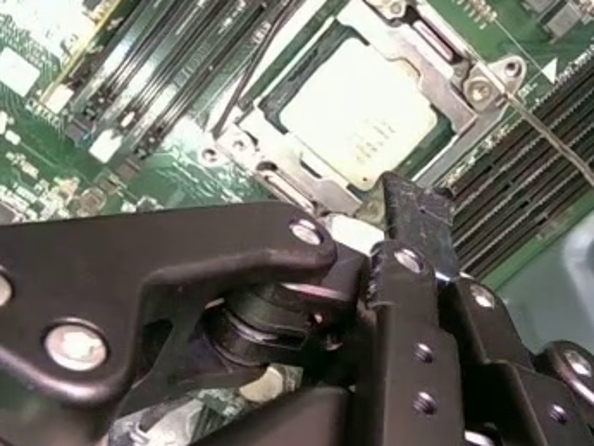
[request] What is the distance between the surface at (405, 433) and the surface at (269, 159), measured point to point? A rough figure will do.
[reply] 17 cm.
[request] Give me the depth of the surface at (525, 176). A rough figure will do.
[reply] 24 cm.
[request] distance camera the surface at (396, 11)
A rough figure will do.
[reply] 22 cm.
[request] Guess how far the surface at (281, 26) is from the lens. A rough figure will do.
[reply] 22 cm.
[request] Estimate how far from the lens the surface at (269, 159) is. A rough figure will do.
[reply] 24 cm.
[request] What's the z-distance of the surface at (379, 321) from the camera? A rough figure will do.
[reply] 10 cm.
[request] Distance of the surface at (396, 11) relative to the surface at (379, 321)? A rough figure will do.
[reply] 15 cm.
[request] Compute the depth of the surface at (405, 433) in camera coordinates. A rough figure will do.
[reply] 8 cm.
